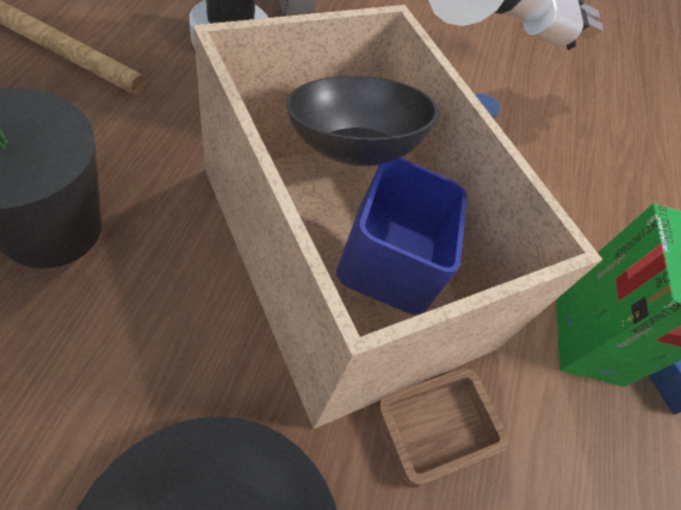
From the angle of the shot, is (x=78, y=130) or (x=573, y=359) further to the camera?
(x=573, y=359)

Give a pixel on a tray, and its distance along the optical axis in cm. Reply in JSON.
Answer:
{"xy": [439, 427], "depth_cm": 43.4}

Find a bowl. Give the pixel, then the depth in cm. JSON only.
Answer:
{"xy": [361, 118], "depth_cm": 46.2}

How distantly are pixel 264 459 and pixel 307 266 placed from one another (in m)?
0.176

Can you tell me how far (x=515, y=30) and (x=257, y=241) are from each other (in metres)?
0.639

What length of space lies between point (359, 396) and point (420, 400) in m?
0.086

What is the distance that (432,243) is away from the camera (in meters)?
0.456

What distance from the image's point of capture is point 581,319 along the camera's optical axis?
474 mm

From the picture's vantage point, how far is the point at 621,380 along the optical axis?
0.480 m

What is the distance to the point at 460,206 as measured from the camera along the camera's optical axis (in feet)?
1.374

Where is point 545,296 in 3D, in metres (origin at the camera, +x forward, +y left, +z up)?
(0.370, -0.154, -0.031)

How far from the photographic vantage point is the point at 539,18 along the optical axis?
559 mm

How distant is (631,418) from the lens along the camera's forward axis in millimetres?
474

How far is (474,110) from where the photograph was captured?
41.6 cm

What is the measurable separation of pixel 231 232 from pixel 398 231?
17.2 cm

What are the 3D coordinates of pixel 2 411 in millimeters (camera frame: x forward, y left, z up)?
(384, 260, -121)

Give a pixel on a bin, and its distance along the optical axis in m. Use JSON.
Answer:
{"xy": [409, 224], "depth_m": 0.463}

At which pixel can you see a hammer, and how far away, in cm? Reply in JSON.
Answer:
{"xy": [6, 16], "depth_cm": 58.8}

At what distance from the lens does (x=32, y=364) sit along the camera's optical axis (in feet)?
1.335
